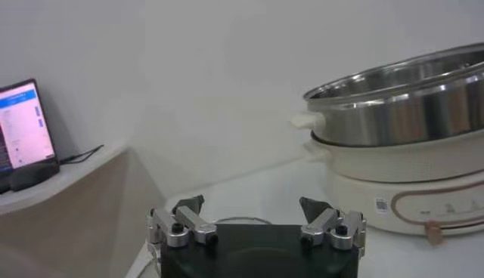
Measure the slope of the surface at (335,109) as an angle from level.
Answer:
85°.
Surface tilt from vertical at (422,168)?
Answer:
4°.
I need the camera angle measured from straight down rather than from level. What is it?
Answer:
75°.
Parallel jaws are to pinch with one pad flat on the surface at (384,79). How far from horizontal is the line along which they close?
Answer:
16°.
